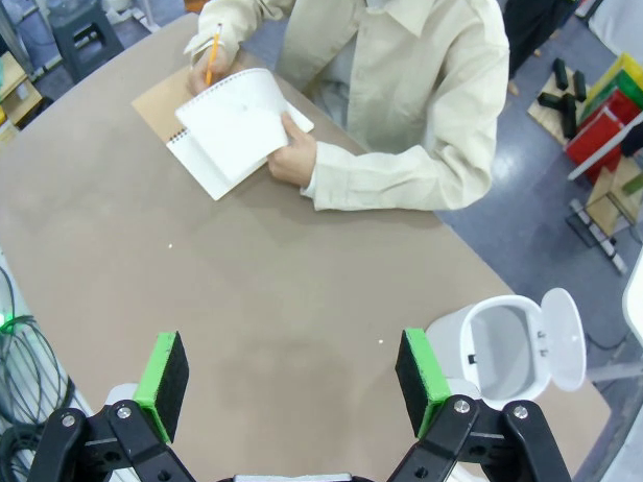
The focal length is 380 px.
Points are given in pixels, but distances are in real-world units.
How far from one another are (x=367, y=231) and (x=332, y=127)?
19.4 centimetres

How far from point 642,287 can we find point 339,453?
706 mm

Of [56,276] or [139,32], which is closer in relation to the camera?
[56,276]

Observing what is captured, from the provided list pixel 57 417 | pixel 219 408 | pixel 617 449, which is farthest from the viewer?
pixel 617 449

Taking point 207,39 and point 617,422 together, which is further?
point 617,422

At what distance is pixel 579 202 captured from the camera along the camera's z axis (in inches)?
66.99

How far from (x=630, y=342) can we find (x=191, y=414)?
6.891ft

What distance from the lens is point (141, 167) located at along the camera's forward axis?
0.574 m

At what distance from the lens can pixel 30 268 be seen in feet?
1.636

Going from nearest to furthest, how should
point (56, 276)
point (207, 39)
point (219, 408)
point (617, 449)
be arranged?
point (219, 408), point (56, 276), point (207, 39), point (617, 449)

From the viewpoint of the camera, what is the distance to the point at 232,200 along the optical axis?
22.33 inches

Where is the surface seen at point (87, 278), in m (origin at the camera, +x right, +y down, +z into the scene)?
(-0.361, 0.055, 0.507)

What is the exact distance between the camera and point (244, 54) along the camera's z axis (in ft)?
2.200

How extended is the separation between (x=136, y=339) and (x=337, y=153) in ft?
1.296

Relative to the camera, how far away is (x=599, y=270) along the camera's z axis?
1584mm

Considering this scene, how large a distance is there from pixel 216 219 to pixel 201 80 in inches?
9.42

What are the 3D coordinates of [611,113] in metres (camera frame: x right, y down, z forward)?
(1.427, -0.644, 1.409)

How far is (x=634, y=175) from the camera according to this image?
4.517 ft

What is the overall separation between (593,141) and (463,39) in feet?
5.497

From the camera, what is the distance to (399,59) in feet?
1.787

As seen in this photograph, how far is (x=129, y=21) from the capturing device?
178.5cm

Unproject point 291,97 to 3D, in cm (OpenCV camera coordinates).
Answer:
(-5.3, -25.5, 64.1)
